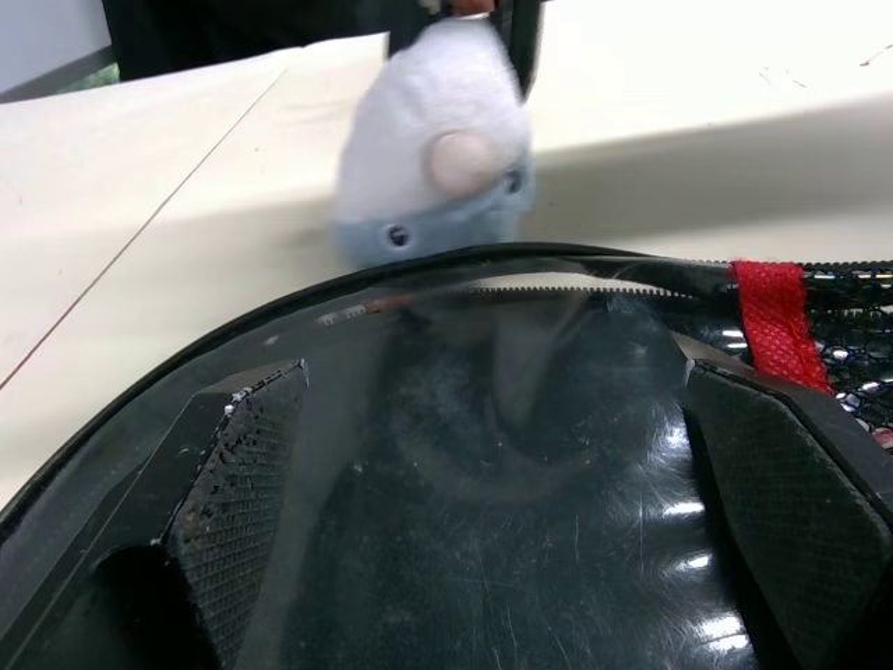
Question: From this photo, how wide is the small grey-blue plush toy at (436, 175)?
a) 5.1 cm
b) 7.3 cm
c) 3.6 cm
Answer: a) 5.1 cm

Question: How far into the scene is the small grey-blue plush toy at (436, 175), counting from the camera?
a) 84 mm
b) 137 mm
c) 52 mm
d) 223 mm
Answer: b) 137 mm

